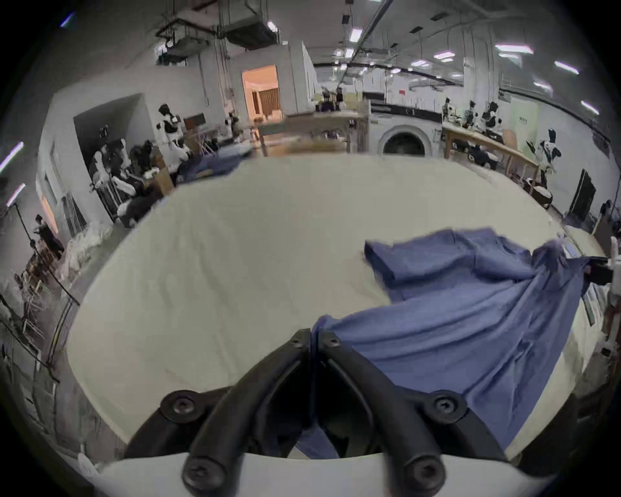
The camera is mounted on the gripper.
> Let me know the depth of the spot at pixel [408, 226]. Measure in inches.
14.7 in from the camera.
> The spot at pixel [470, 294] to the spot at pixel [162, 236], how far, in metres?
Close to 0.699 m.
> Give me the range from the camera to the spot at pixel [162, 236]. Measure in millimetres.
The depth is 422 mm.
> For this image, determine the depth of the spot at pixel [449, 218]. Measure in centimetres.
That's 38.8 cm.
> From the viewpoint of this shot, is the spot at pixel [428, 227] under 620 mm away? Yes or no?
Yes
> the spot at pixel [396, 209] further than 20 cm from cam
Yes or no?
Yes
